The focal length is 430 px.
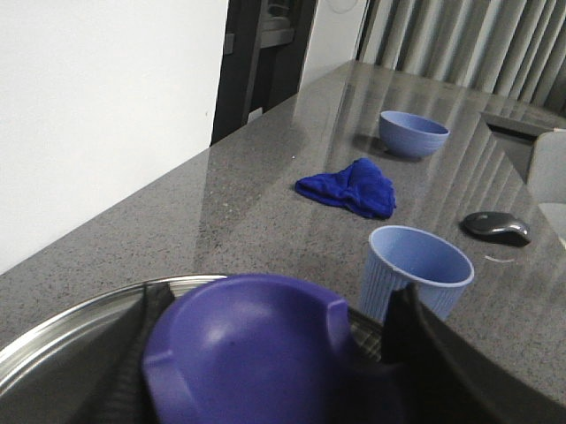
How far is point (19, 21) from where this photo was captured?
318mm

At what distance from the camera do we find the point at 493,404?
0.066m

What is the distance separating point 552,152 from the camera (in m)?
1.311

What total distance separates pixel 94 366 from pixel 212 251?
1.301ft

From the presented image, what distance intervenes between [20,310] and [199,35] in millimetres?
399

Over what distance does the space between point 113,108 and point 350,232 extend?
32.2 cm

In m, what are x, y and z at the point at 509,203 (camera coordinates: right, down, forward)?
(0.406, 0.020, 0.785)

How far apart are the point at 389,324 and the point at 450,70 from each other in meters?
2.356

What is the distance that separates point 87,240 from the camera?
432 mm

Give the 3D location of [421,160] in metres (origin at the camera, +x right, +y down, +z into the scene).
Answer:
(0.287, -0.067, 0.908)

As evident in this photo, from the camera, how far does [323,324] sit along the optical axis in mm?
99

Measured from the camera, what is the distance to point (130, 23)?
0.438 meters

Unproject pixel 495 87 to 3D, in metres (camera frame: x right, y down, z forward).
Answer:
(1.042, -0.519, 2.149)

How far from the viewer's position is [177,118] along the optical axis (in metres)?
0.591

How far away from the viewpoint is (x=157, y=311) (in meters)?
0.097

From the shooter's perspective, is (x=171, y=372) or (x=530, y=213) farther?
(x=530, y=213)

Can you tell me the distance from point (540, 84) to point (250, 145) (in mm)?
1864

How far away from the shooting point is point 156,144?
0.556 m

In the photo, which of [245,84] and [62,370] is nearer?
[62,370]

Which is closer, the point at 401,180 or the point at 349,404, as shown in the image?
the point at 349,404

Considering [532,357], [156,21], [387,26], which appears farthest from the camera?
[387,26]

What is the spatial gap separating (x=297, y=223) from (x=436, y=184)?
1.185ft

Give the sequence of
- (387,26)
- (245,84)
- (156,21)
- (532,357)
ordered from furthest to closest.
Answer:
(387,26), (245,84), (156,21), (532,357)
